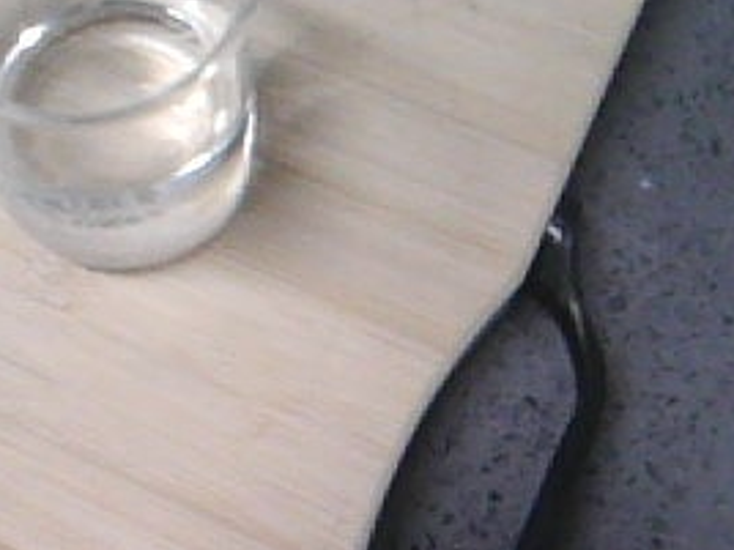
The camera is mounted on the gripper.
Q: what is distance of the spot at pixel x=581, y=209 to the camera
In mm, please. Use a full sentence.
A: From the viewpoint of this photo, the spot at pixel x=581, y=209 is 237 mm away.
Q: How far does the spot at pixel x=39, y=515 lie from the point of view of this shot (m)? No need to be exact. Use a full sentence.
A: Relative to the camera, the spot at pixel x=39, y=515 sits at a depth of 0.20 m.
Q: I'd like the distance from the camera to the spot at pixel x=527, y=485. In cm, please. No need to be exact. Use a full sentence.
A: The spot at pixel x=527, y=485 lies at roughly 23 cm from the camera.
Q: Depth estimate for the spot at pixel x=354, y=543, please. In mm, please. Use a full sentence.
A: In this image, the depth of the spot at pixel x=354, y=543 is roughly 206 mm.
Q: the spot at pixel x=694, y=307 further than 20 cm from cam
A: yes
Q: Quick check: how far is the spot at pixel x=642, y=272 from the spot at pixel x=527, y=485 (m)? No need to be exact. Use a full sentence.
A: Taking depth into account, the spot at pixel x=642, y=272 and the spot at pixel x=527, y=485 are 0.05 m apart.
